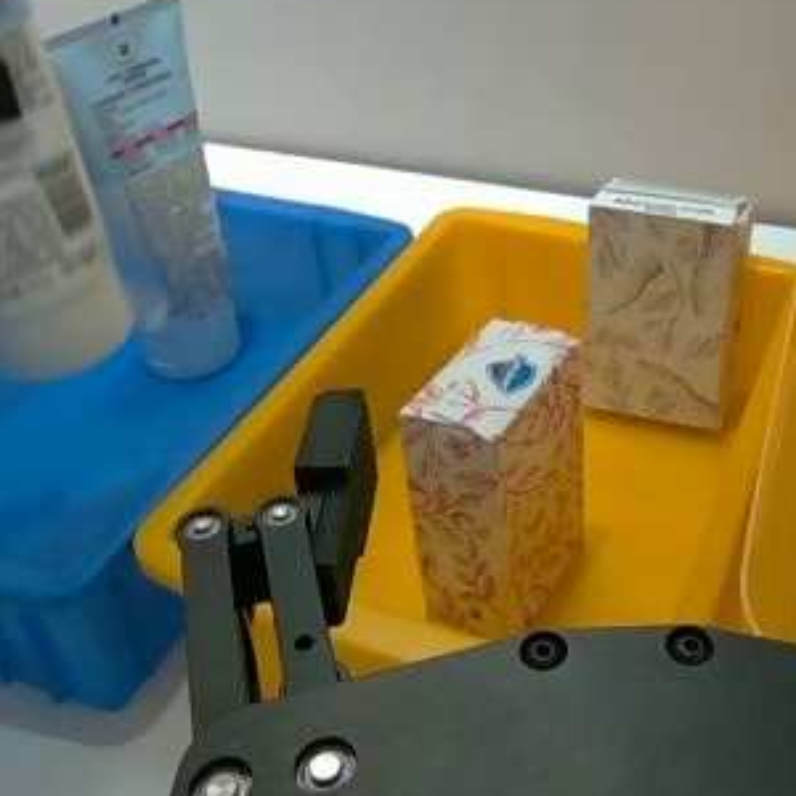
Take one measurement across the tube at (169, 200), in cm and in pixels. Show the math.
Physical span ≈ 16.8 cm
Endpoints: (111, 18), (222, 364)
Span in the image = √((222 − 111)² + (364 − 18)²) = 363 px
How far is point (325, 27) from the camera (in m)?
0.673
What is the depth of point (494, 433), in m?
0.317
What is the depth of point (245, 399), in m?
0.384
